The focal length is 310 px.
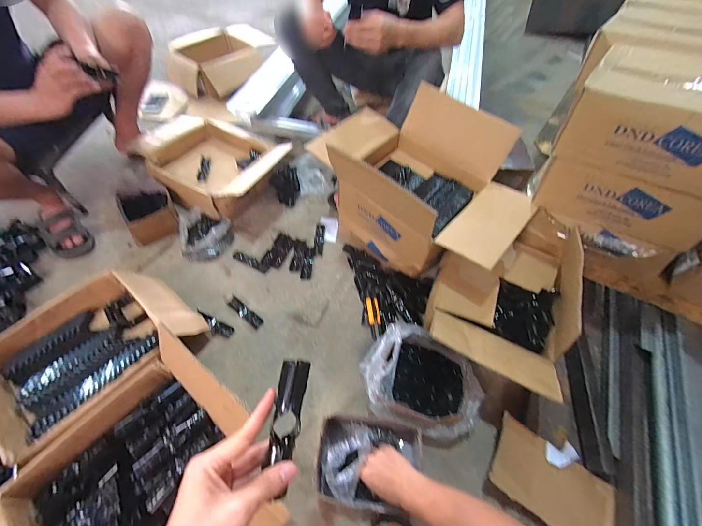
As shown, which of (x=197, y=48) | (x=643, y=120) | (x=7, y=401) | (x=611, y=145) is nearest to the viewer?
(x=643, y=120)

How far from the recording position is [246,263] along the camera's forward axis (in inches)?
38.23

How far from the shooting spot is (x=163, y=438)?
565 mm

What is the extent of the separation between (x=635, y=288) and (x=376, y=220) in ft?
2.37

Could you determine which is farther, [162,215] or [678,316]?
[162,215]

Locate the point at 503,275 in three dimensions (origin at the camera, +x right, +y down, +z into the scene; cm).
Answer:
(39.6, 3.3, 81.3)

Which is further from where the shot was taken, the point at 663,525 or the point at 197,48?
the point at 197,48

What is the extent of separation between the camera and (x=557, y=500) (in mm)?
634

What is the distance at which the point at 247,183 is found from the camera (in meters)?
0.93

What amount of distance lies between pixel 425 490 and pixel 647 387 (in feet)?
2.06

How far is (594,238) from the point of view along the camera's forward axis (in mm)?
744

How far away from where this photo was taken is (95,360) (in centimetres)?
72.8

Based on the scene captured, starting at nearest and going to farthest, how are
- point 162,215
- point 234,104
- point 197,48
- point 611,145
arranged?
point 611,145, point 162,215, point 234,104, point 197,48

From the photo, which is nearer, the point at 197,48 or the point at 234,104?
the point at 234,104

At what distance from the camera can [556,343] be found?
2.247ft

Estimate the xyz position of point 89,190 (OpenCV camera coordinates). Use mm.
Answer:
(-961, -267, 1146)

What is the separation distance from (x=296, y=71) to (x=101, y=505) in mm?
1377

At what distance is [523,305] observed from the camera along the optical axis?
767 millimetres

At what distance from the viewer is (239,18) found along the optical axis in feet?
7.23

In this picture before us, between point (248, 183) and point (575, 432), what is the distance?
41.28 inches

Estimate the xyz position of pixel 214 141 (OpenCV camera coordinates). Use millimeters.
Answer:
(-515, -456, 1176)

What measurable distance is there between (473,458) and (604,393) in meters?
0.36

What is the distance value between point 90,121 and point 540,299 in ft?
4.91
